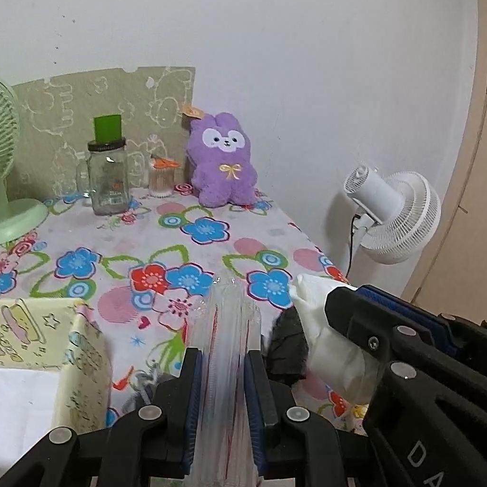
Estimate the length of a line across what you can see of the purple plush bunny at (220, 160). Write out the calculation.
Real size ~ 12.4 cm
Edges: (191, 165), (250, 156)
Size in pixels = sqrt((250 - 191)**2 + (165 - 156)**2) = 60 px
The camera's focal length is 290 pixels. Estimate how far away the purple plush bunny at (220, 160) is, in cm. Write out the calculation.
Distance = focal length * real size / size in pixels = 290 * 12.4 / 60 = 59.9 cm
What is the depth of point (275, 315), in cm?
35.3
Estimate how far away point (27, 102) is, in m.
0.440
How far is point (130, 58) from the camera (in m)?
0.462
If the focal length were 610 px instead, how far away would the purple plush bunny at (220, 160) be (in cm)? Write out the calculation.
Distance = focal length * real size / size in pixels = 610 * 12.4 / 60 = 126.1 cm
